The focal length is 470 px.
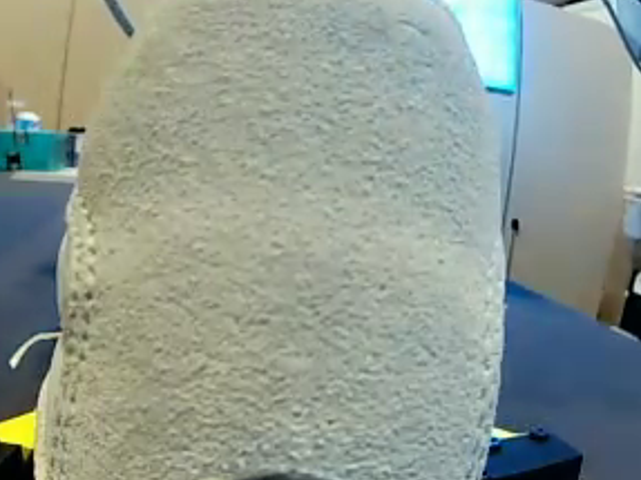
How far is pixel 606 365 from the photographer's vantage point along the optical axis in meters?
0.269

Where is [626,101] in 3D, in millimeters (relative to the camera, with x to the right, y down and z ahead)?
(1871, -791, 2316)

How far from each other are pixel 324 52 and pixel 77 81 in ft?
8.109

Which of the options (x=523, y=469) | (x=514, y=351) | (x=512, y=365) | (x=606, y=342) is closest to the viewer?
(x=523, y=469)

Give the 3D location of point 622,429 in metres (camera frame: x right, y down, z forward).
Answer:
(0.154, 0.092, 0.186)

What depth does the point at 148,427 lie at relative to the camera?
44 millimetres

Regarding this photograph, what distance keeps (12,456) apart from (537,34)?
274.7cm

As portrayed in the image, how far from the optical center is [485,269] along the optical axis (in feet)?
0.180

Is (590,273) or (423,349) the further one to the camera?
(590,273)

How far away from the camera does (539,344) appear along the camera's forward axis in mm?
298

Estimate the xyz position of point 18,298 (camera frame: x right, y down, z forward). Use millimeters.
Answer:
(-184, 37, 247)

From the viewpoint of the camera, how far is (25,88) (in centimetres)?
202.7

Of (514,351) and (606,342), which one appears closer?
(514,351)

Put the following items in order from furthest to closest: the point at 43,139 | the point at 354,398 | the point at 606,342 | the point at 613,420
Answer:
the point at 43,139
the point at 606,342
the point at 613,420
the point at 354,398

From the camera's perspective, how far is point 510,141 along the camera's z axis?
2.312m

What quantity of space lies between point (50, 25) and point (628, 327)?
136.84 inches

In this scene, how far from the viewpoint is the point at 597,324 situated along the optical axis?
0.358 m

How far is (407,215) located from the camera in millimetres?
51

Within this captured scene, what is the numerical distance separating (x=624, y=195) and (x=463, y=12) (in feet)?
5.571

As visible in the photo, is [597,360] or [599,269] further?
[599,269]

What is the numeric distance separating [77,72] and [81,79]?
46 millimetres

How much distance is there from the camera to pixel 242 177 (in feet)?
0.155

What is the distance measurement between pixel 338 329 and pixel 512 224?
8.378 ft
